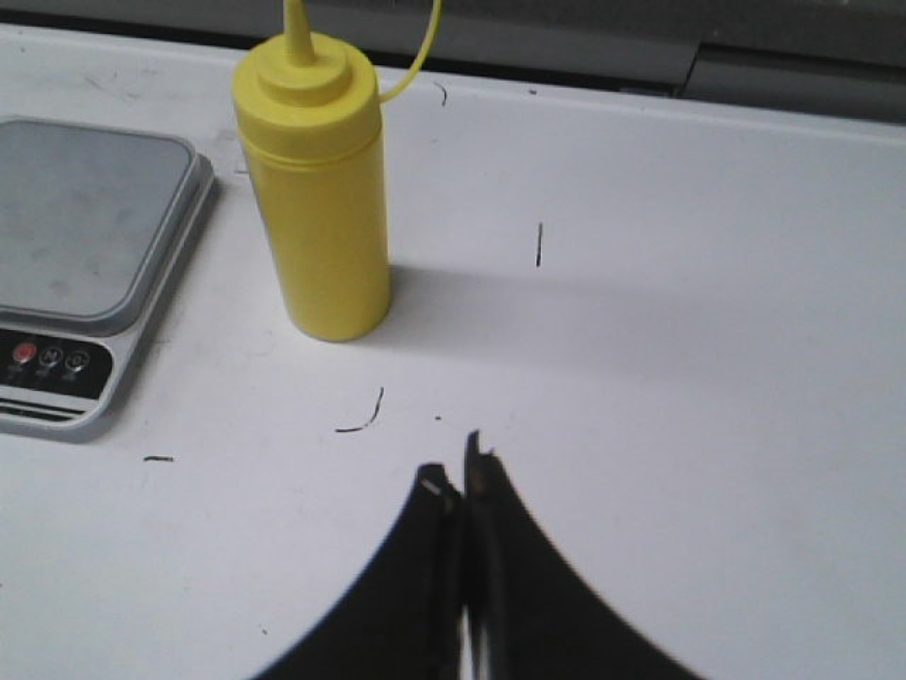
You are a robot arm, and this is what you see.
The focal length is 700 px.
Prompt: Does the left half of the photo contain more or less of the yellow squeeze bottle at <306, 99> than the right half?
Response: more

Prompt: Would the yellow squeeze bottle at <306, 99> be right of centre in a horizontally flipped copy of this image?
Response: yes

